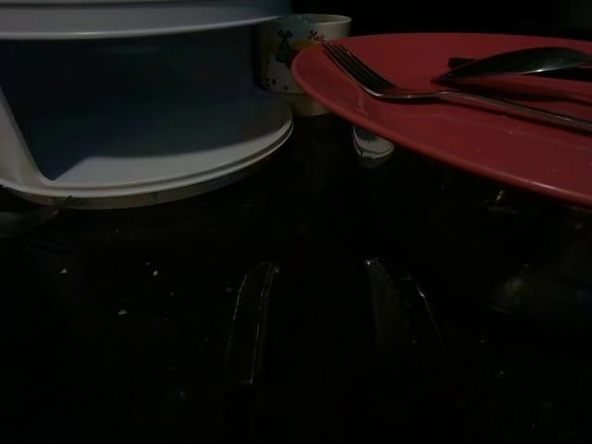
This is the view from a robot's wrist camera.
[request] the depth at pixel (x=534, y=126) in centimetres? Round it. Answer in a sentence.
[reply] I'd say 13 cm.
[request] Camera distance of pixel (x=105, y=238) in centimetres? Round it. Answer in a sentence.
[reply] I'd say 21 cm.
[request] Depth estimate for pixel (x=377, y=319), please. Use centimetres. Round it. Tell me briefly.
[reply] Roughly 8 cm.
